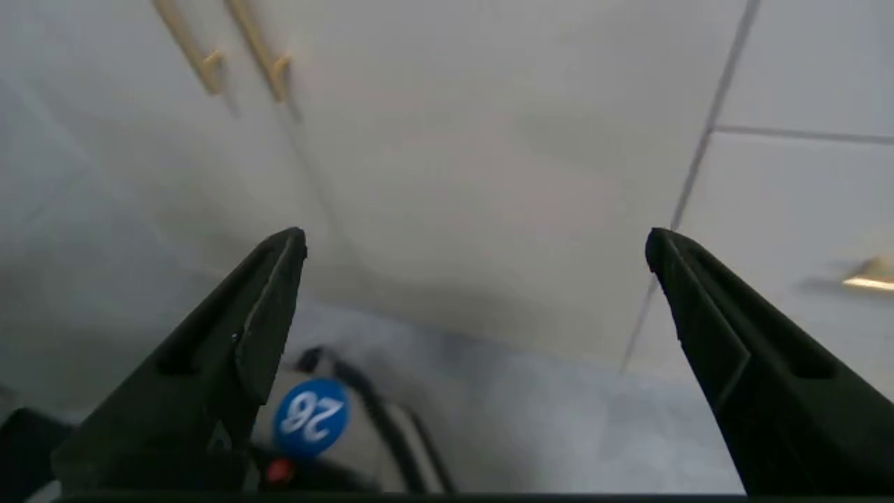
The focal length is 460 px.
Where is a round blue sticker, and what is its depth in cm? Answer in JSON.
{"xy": [312, 412], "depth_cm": 58.5}
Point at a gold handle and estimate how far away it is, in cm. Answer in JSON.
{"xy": [271, 64], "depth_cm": 40.9}
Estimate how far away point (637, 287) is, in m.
0.50
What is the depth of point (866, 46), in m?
0.26
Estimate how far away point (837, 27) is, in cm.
25.4
